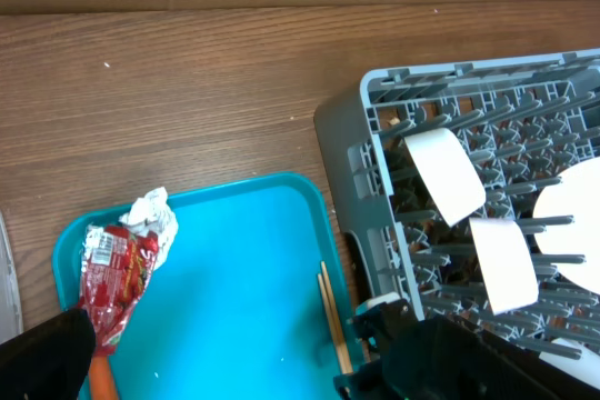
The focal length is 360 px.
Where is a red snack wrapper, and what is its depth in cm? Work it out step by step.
Location: (120, 255)
Edge pixels: (102, 355), (124, 228)
Apparent size = √((124 - 102)² + (355 - 228)²) = 129 px
Real size ≈ 12.4 cm
Distance = focal length · real size / apparent size = 360 · 12.4 / 129 = 34.6 cm
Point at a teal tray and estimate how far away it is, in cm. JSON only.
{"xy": [226, 339], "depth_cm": 40.4}
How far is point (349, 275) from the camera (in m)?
0.460
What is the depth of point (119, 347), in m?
0.371
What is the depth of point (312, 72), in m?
0.490
